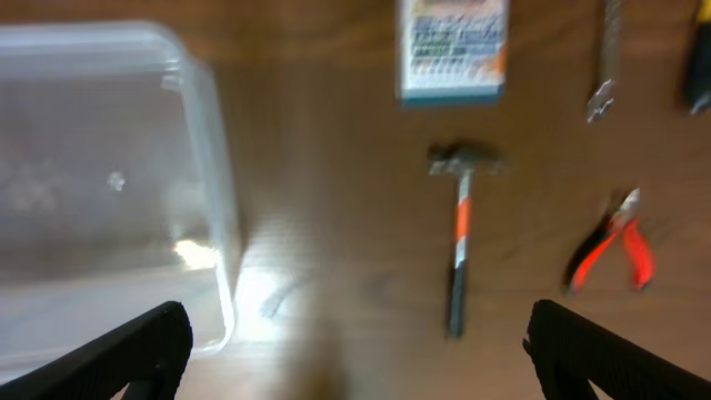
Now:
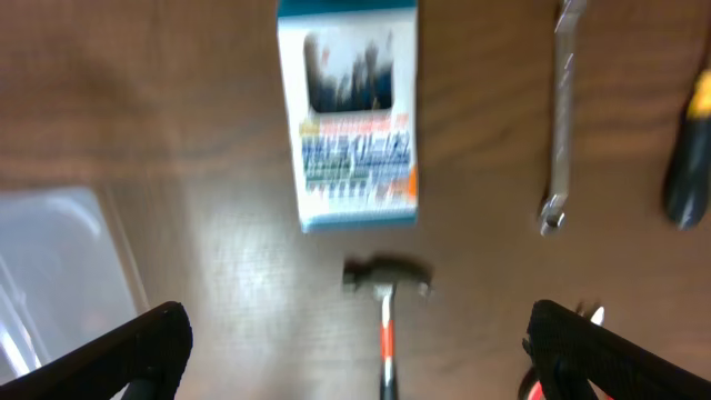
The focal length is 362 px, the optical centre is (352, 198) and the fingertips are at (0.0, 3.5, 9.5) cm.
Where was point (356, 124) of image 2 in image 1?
[460, 5]
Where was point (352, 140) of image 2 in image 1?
[456, 19]
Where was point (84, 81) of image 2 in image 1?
out of view
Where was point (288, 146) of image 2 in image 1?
[394, 28]
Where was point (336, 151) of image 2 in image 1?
[441, 30]
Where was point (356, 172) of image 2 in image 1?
[455, 50]
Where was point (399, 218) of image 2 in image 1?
[485, 95]
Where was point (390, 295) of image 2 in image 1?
[471, 171]
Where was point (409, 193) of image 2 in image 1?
[497, 70]
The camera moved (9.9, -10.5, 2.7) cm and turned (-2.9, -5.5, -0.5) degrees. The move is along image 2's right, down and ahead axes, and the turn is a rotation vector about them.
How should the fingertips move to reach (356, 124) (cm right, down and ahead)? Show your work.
In image 1: (460, 5)
Lens distortion: small
Corrected for the turn = (460, 5) rotated by (2.9, 5.5, 0.5) degrees = (505, -25)
Shift in x = 505 − 356 = 149 px
Pixels from centre = 505 − 352 = 153 px
Depth = (focal length × move right − pixels from centre × move ahead) / shift = (362 × 9.9 − 153 × 2.7) / 149 = (3583.8 − 413.1) / 149 = 3170.7 / 149 = 21.3 cm
Right of the camera = (x − centre x) × depth / focal length = (356 − 352) × 21.3 / 362 = 0.2 cm
Down from the camera = (y − centre y) × depth / focal length = (124 − 198) × 21.3 / 362 = -4.4 cm
From the fingertips = (right, down, depth) − fingertips = (0.2, -4.4, 21.3) − (0.0, 3.5, 9.5) = (0.2, -7.9, 11.8) cm
Between the fingers? no
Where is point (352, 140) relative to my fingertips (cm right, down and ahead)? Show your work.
In image 1: (456, 19)
Lens distortion: small
Corrected for the turn = (456, 19) rotated by (2.9, 5.5, 0.5) degrees = (500, -10)
Shift in y = -10 − 140 = -150 px
Pixels from centre = -10 − 198 = -208 px
Depth = (focal length × move down − pixels from centre × move ahead) / shift = (362 × (-10.5) − (-208) × 2.7) / (-150) = (-3801 − (-561.6)) / (-150) = -3239.4 / (-150) = 21.6 cm
Right of the camera = (x − centre x) × depth / focal length = (352 − 352) × 21.6 / 362 = 0.0 cm
Down from the camera = (y − centre y) × depth / focal length = (140 − 198) × 21.6 / 362 = -3.5 cm
From the fingertips = (right, down, depth) − fingertips = (0.0, -3.5, 21.6) − (0.0, 3.5, 9.5) = (0.0, -7.0, 12.1) cm
Between the fingers? no
